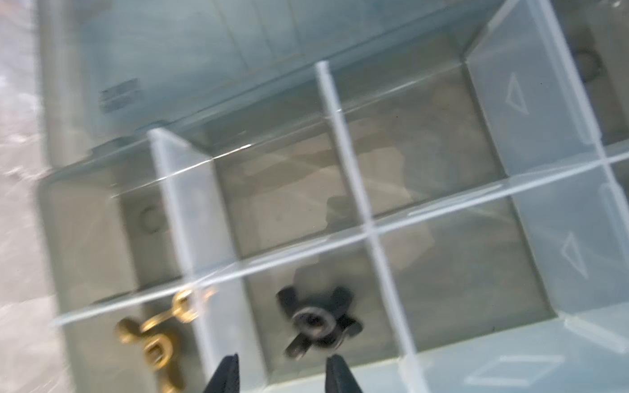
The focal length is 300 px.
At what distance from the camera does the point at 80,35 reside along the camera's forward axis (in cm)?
19.0

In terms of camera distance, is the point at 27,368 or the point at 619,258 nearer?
the point at 619,258

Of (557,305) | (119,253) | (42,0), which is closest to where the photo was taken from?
(557,305)

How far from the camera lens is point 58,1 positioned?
0.19 metres

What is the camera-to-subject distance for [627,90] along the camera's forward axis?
0.16 meters

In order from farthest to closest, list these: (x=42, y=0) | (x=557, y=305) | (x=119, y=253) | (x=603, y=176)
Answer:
(x=42, y=0), (x=119, y=253), (x=557, y=305), (x=603, y=176)

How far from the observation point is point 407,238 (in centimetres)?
16.3

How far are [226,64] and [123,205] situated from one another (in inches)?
4.14

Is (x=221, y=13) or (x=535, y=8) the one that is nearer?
(x=535, y=8)

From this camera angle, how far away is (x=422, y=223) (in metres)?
0.16

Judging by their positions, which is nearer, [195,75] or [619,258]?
[619,258]

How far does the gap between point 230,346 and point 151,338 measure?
0.06 m

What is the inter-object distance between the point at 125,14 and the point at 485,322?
27.0cm

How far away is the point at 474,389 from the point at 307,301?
80mm

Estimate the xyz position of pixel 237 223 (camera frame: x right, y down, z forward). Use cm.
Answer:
(-4.5, 1.5, 17.1)

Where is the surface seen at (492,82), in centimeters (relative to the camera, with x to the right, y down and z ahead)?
(8.0, -4.9, 14.8)

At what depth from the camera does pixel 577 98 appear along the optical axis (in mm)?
106

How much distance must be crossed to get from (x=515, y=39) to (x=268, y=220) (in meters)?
0.13

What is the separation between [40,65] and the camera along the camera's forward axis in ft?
0.63

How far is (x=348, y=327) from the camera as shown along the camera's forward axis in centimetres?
15.1

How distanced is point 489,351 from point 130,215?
0.20 meters

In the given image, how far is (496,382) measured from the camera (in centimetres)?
11.9

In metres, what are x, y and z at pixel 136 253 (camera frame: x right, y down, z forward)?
(-0.111, 0.033, 0.176)
